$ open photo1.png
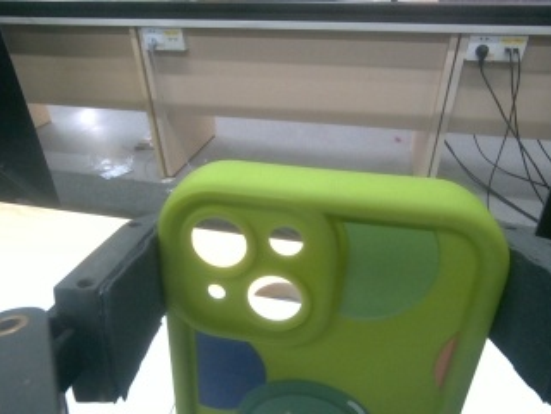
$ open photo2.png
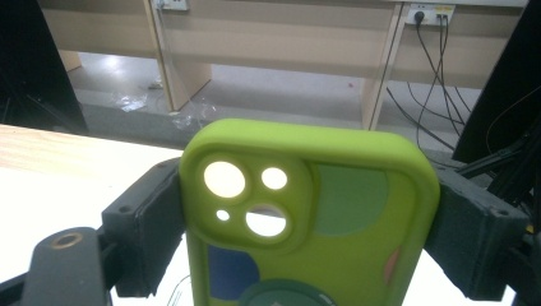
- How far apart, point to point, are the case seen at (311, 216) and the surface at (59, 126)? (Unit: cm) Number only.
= 154.3
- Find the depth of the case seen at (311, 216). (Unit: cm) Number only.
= 8.3
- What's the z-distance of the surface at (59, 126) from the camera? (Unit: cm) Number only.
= 126.4
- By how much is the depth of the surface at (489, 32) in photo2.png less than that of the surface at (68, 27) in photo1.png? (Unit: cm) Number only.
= 34.1
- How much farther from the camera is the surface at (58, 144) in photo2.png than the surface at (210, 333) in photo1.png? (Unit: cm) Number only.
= 27.5
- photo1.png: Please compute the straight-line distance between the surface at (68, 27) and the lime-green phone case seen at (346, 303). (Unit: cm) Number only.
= 180.7
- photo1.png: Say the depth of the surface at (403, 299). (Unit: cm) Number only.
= 8.4
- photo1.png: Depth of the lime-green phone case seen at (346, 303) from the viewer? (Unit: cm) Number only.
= 8.6
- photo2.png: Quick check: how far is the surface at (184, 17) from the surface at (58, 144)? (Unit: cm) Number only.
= 122.7
